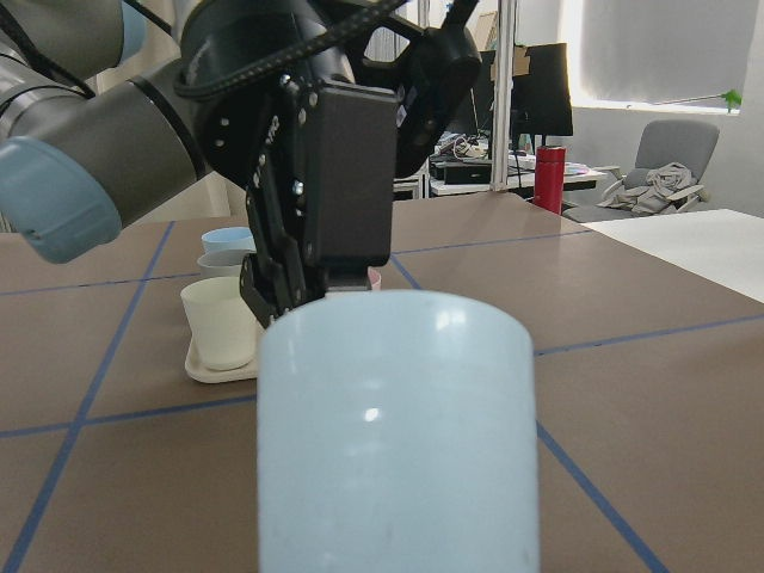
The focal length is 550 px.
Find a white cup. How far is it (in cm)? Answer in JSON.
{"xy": [396, 418], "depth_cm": 12.9}
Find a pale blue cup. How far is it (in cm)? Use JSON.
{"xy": [229, 238], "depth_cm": 77.3}
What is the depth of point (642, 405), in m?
0.501
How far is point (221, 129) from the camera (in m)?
0.241
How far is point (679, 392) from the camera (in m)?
0.518
